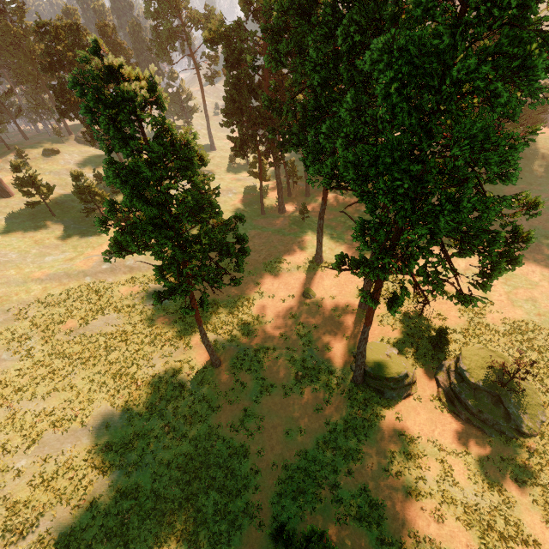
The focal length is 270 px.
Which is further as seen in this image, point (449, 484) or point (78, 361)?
point (78, 361)

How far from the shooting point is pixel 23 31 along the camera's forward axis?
185 feet

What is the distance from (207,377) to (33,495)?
44.2 ft

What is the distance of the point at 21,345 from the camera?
26344mm

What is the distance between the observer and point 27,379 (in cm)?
2391

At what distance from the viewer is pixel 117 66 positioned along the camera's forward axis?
36.7 ft

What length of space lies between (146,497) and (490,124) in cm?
2926

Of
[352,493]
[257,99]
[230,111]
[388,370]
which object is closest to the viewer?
[352,493]

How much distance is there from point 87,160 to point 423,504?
75.2m

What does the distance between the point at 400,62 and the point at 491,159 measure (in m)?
4.80

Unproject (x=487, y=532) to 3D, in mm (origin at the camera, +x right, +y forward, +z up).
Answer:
(13505, 17391, -16331)

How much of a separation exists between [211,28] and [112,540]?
52903mm

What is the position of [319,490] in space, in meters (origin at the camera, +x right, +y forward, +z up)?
(3.28, 19.98, -15.71)

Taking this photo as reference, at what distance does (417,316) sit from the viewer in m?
31.0

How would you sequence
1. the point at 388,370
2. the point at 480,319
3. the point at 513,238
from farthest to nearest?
1. the point at 480,319
2. the point at 388,370
3. the point at 513,238

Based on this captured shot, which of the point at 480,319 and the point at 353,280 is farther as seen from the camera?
the point at 353,280

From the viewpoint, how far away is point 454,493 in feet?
62.4

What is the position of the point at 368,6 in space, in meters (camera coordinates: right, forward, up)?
(5.07, 14.81, 14.47)

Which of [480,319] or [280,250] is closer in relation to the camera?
[480,319]

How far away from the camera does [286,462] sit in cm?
2148

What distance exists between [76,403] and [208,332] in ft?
41.3

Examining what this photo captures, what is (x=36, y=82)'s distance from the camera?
2347 inches

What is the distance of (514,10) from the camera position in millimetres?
7609
